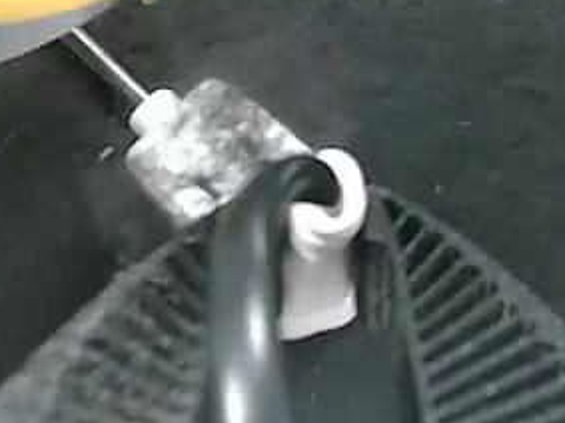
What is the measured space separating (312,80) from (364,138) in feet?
0.062

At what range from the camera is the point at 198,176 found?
0.192 m

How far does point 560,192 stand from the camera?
0.209m

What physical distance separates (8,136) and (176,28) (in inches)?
1.75

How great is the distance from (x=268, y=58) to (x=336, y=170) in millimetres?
87

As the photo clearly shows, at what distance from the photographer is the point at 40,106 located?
0.212 meters

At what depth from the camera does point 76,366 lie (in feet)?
0.321

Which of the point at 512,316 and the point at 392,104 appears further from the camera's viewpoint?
the point at 392,104

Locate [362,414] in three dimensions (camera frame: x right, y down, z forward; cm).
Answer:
(1.7, 4.2, 19.7)

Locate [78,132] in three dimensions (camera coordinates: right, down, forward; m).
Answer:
(-0.046, -0.018, 0.211)

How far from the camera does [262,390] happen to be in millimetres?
93

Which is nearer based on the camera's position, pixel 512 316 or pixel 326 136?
pixel 512 316

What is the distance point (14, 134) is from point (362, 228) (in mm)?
110

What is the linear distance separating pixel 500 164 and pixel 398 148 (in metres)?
0.024

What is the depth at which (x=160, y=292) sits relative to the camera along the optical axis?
0.110m

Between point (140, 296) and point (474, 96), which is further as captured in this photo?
point (474, 96)

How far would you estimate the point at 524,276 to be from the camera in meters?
0.204

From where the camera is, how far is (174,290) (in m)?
0.111

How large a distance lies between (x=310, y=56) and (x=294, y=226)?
0.313 feet

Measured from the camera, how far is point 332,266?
13.4 centimetres

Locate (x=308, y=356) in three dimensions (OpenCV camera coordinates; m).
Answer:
(0.006, 0.031, 0.200)
